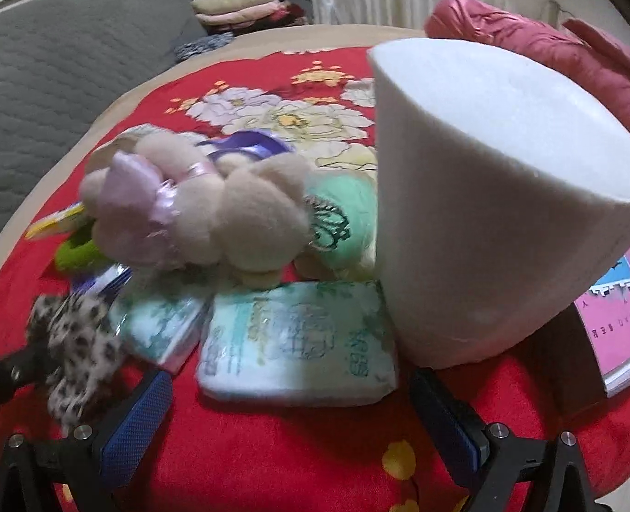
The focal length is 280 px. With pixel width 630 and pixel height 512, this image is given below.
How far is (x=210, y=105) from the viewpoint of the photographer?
1.164ft

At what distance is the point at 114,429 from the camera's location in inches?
2.20

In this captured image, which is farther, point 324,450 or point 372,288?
point 372,288

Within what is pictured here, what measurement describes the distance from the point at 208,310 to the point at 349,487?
3.61 inches

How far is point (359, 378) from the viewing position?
0.09 m

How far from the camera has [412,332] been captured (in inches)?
3.63

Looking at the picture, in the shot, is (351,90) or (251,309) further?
(351,90)

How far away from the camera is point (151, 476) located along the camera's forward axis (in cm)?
7.7

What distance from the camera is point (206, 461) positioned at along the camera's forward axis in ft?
0.28

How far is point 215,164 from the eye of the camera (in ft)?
0.32

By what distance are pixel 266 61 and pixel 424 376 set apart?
1.956ft

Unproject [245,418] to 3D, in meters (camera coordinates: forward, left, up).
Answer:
(0.099, 0.028, -0.066)

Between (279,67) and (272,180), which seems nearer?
(272,180)

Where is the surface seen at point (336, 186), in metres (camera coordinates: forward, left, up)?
(0.123, -0.010, 0.031)

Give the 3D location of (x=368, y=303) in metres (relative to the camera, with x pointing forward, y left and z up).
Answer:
(0.107, -0.021, -0.018)

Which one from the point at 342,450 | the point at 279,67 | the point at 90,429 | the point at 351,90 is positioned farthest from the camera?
the point at 279,67

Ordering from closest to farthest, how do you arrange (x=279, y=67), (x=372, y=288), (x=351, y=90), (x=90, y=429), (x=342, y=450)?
(x=90, y=429), (x=342, y=450), (x=372, y=288), (x=351, y=90), (x=279, y=67)

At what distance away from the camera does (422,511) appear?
6.8cm

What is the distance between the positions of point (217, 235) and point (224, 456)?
3.39 inches

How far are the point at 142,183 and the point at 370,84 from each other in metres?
0.38

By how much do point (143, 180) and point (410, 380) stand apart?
0.405ft

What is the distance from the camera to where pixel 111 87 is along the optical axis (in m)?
0.59

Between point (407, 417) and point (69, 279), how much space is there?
0.22 meters
